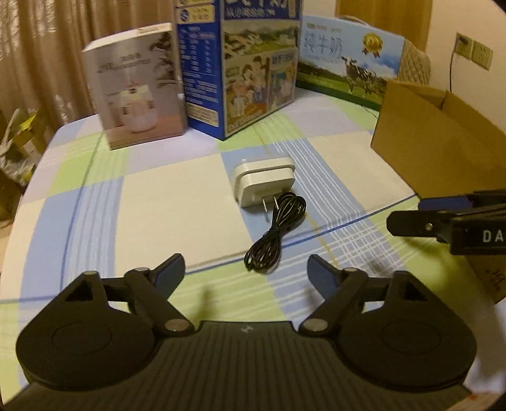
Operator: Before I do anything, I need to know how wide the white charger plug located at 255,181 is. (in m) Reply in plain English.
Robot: Somewhere near 0.065 meters.
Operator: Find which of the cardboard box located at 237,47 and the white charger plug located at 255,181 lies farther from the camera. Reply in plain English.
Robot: It's the cardboard box.
